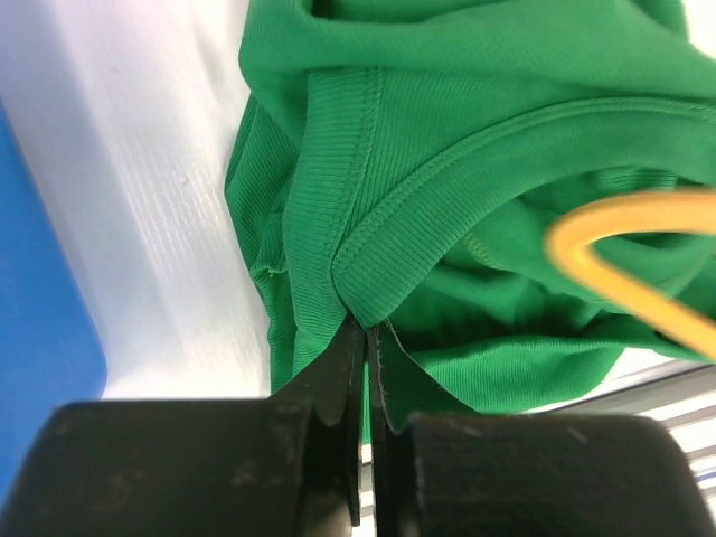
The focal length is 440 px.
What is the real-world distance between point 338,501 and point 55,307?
6.66 inches

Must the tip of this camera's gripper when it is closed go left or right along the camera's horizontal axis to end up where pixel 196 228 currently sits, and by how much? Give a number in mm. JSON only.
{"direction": "left", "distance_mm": 79}

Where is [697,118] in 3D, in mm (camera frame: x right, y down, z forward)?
(106, -48, 137)

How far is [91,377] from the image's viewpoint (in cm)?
19.2

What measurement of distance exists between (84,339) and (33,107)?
10.1 centimetres

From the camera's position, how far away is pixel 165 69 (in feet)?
0.597

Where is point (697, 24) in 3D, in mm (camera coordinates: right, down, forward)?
(153, -113, 199)

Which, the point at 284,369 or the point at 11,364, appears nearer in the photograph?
the point at 11,364

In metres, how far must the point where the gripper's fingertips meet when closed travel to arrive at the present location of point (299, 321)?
0.027

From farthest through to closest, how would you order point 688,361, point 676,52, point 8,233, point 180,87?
point 688,361 > point 180,87 > point 8,233 > point 676,52

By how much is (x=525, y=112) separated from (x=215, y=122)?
0.129m

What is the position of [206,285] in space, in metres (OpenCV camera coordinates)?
(-0.076, 0.008, 0.211)

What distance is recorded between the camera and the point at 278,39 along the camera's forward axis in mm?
134

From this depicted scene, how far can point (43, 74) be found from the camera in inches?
6.99

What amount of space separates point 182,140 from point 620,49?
16.8cm

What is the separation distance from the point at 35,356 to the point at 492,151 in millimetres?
170

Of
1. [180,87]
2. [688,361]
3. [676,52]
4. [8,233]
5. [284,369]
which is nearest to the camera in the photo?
[676,52]

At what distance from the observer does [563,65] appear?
0.417ft

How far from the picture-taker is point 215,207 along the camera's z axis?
0.658 ft

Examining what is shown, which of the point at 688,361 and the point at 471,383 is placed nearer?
the point at 471,383

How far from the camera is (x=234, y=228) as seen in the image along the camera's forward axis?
0.195 meters

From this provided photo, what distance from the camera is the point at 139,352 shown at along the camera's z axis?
21.7 cm

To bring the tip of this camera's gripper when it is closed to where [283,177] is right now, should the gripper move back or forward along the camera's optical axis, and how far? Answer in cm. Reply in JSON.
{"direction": "forward", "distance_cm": 3.2}

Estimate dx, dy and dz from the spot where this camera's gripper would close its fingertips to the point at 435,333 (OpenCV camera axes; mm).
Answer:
(36, 14, 73)

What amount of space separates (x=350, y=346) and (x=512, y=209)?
0.077m

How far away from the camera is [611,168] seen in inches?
5.74

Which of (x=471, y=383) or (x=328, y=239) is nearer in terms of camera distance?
(x=328, y=239)
